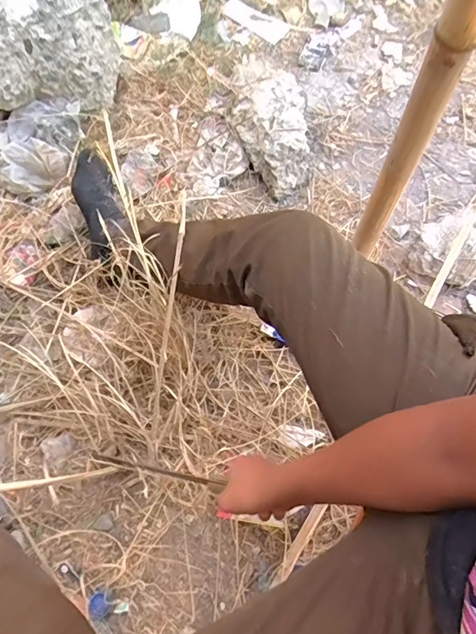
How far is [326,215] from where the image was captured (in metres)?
0.89

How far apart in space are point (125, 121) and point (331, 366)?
0.80m

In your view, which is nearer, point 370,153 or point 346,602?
point 346,602

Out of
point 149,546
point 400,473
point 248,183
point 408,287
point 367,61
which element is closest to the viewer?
point 400,473

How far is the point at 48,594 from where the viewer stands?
528 mm

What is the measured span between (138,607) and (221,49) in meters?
1.19

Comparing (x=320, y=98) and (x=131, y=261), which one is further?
(x=320, y=98)

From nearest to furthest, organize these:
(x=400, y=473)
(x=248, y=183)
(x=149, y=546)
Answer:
(x=400, y=473) → (x=149, y=546) → (x=248, y=183)

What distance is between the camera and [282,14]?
1.10 metres

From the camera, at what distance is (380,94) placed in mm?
1011

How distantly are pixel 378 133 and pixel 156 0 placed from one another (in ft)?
2.19

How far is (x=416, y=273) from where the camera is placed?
813 millimetres

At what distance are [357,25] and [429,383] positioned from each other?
3.485 feet

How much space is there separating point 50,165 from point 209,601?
0.86 m

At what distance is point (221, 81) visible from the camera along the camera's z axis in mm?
1029

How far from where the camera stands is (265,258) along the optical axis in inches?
20.64

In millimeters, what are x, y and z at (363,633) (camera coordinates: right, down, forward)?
(103, 260, 329)

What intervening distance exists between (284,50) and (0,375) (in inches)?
39.16

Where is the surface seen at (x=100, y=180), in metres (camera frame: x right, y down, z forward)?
(-0.253, -0.250, 0.785)

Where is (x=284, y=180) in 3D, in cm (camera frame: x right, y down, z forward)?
(10.0, -28.7, 88.7)

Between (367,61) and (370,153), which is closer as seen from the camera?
(370,153)

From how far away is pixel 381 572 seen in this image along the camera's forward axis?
0.34 m

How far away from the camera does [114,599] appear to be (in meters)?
0.61
